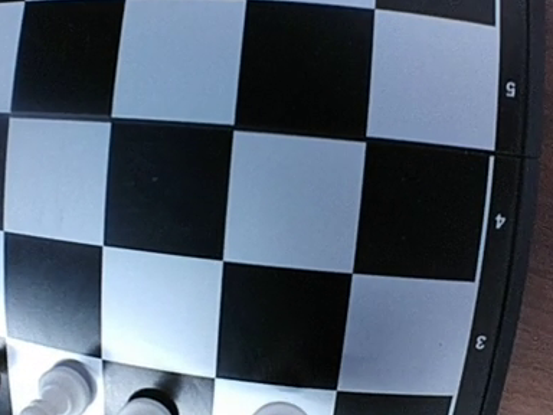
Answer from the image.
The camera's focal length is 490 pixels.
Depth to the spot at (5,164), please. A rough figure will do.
12 centimetres
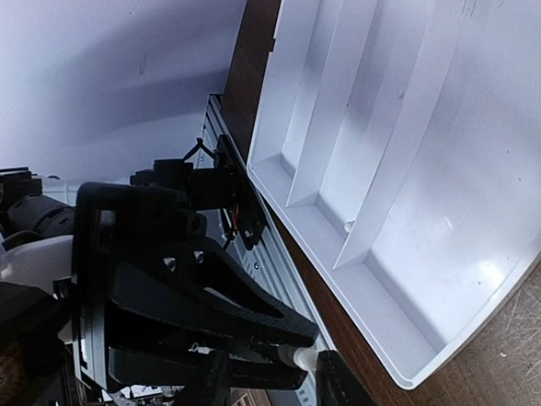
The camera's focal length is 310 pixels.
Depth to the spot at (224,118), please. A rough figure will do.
52 centimetres
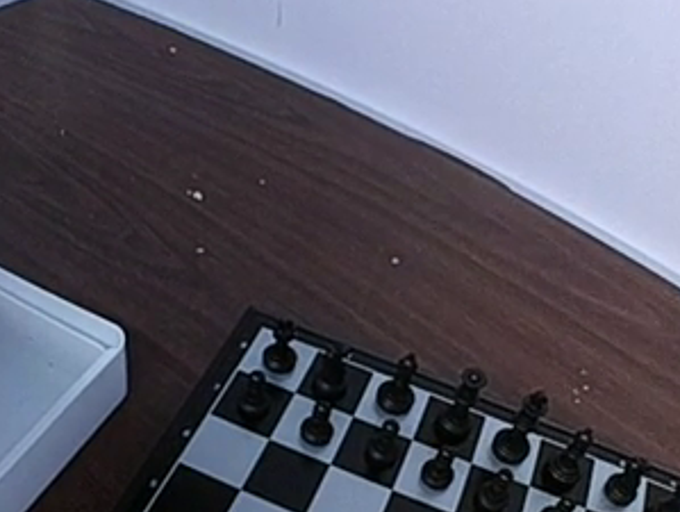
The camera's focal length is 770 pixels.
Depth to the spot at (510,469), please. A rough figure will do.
37 centimetres
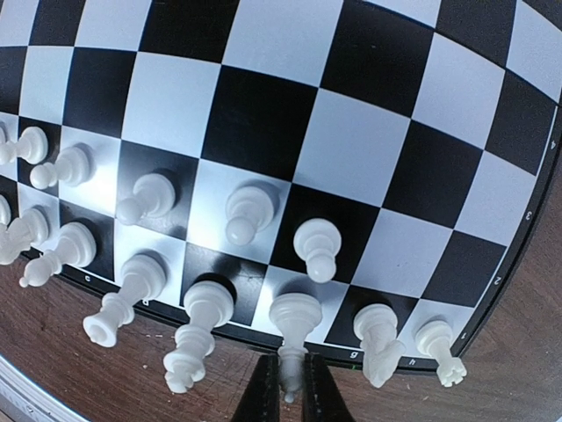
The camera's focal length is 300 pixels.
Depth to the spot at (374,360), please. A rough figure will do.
9 centimetres
